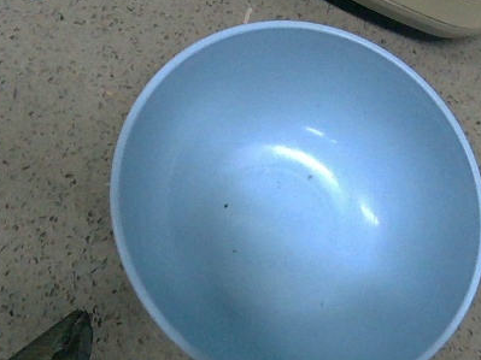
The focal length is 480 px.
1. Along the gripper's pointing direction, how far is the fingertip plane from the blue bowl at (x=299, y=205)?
12.0 cm
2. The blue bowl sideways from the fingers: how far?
1.6 cm right
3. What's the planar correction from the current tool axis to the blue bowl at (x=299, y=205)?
1.6 cm right; 2.8 cm down
